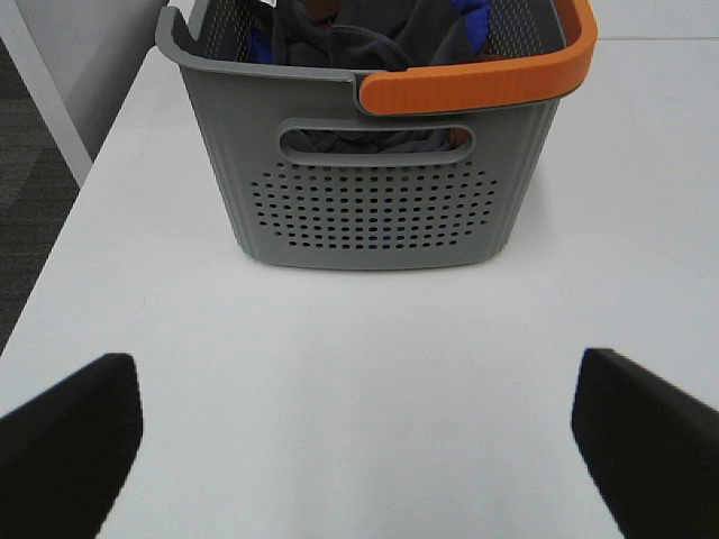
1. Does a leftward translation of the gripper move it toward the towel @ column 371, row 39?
no
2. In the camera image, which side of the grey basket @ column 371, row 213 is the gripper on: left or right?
left
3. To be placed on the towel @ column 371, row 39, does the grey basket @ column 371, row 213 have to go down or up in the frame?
up
